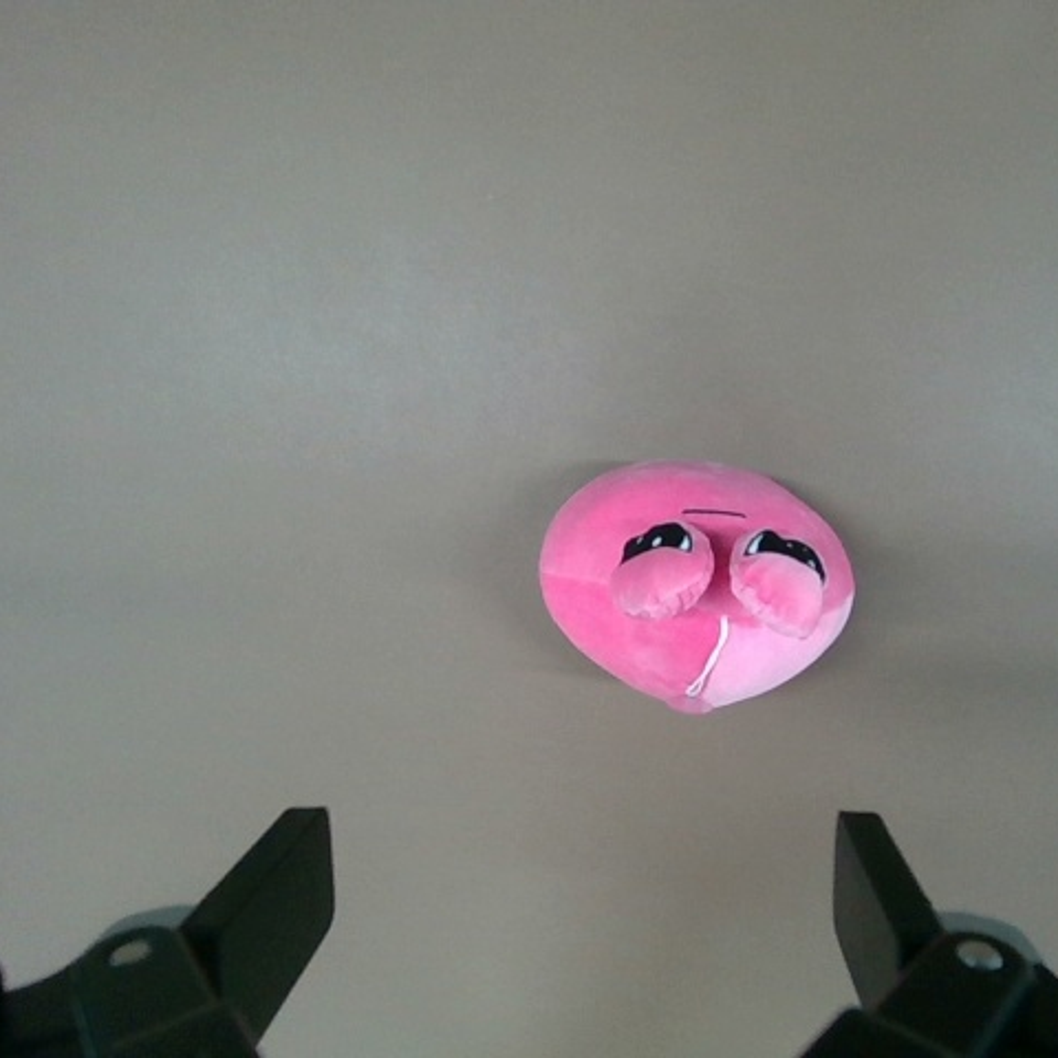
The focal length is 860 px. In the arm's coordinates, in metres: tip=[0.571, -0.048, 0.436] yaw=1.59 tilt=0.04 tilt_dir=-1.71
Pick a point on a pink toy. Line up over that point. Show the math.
Pink toy: at (697, 578)
Going straight down, the gripper lands at: (646, 574)
Gap right in the image ~ 0.030 m
Gap up in the image ~ 0.022 m
Image right, in the arm's axes = (cos(yaw), sin(yaw)) = (cos(1.59), sin(1.59)) = (-0.019, 1.000)
Image up, in the arm's axes = (-sin(yaw), cos(yaw)) = (-1.000, -0.019)
Move = gap right * image right + gap up * image up = 0.030 * (-0.019, 1.000) + 0.022 * (-1.000, -0.019) = (-0.023, 0.030) m
New position = tip + move = (0.571, -0.048) + (-0.023, 0.030) = (0.548, -0.018) m
Length of the move = sqrt((-0.023)**2 + 0.030**2) = 0.038 m
Lined up before moving (within 0.02 m)? 0.038 >= 0.02, so no
